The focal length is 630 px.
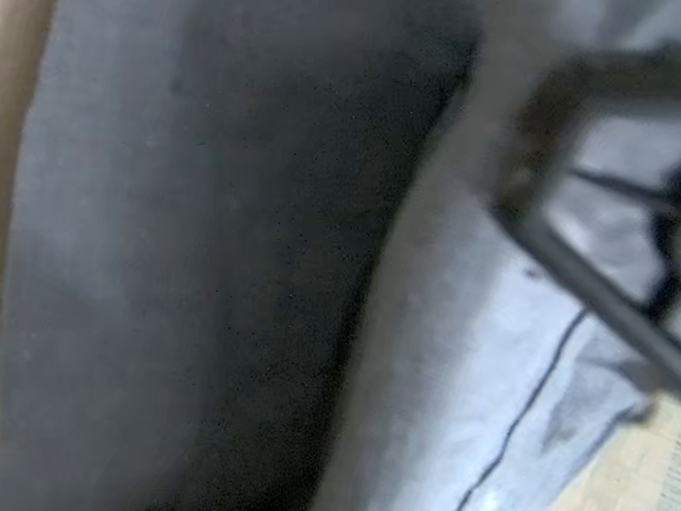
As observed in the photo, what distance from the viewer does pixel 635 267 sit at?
0.066 m

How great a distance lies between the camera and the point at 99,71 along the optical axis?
3.75 inches

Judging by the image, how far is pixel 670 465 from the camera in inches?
29.41

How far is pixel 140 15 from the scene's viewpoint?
0.096 m
